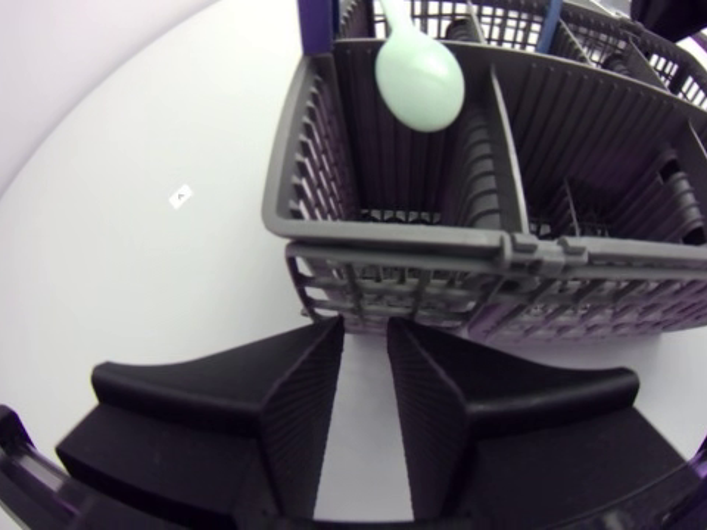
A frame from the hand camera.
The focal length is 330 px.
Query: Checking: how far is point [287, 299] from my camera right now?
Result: 18.8 centimeters
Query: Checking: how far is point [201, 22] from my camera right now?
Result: 37.4 centimeters
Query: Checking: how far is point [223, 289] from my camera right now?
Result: 19.5 centimeters
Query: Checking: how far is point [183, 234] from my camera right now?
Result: 21.4 centimeters
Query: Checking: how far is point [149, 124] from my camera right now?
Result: 27.6 centimeters
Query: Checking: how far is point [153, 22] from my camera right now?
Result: 36.6 centimeters
